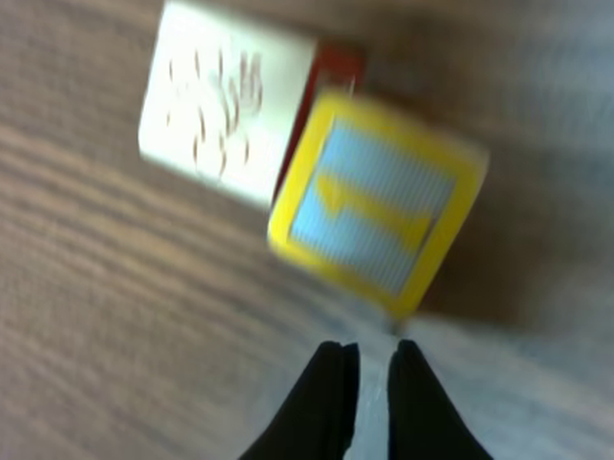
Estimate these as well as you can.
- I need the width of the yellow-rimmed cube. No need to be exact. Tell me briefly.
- Best guess: 29 millimeters.
